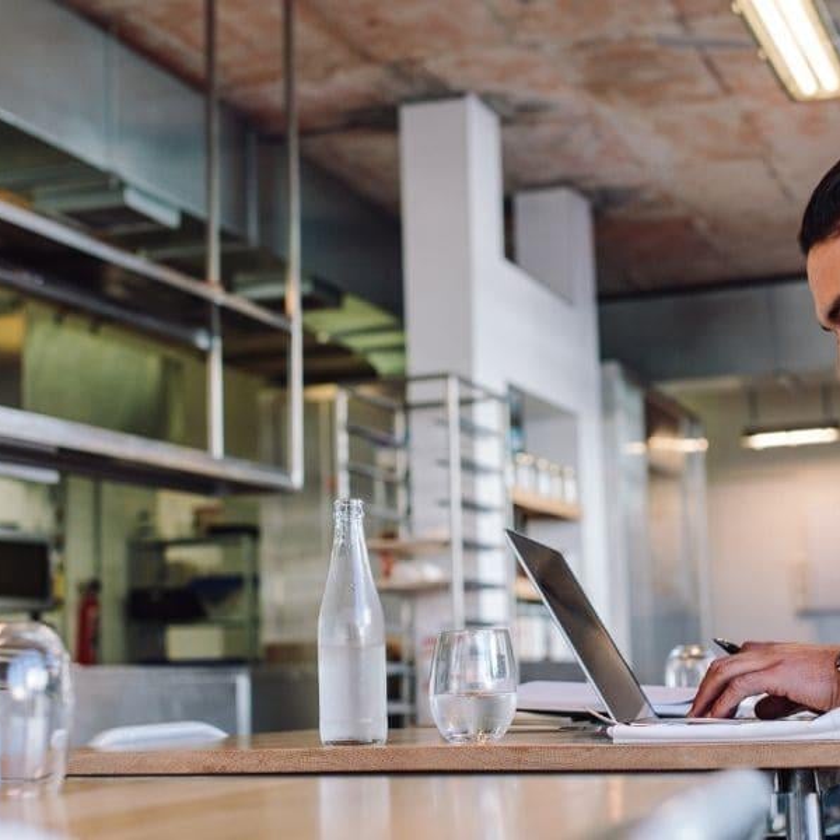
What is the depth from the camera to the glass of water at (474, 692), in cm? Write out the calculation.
Edges: (473, 627), (473, 743)
Real span parallel to the image plane ≈ 12.0 cm
Span in pixels = 743 - 627 = 116 px
Focal length ≈ 1710 px
Depth = focal length × real span / span in pixels = 1710 × 12.0 / 116 = 176.9 cm
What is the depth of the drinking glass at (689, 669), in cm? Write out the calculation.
Edges: (665, 658), (715, 658)
Real span parallel to the image plane ≈ 8.3 cm
Span in pixels = 715 - 665 = 50 px
Depth = focal length × real span / span in pixels = 1710 × 8.3 / 50 = 283.9 cm
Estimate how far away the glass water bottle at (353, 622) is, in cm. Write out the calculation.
Edges: (348, 498), (353, 744)
Real span parallel to the image plane ≈ 26.3 cm
Span in pixels = √((353 - 348)² + (744 - 498)²) = 246 px
Depth = focal length × real span / span in pixels = 1710 × 26.3 / 246 = 182.8 cm
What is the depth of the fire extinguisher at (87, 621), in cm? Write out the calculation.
Edges: (90, 578), (85, 665)
Real span parallel to the image plane ≈ 40.8 cm
Span in pixels = √((90 - 85)² + (665 - 578)²) = 87 px
Depth = focal length × real span / span in pixels = 1710 × 40.8 / 87 = 801.9 cm
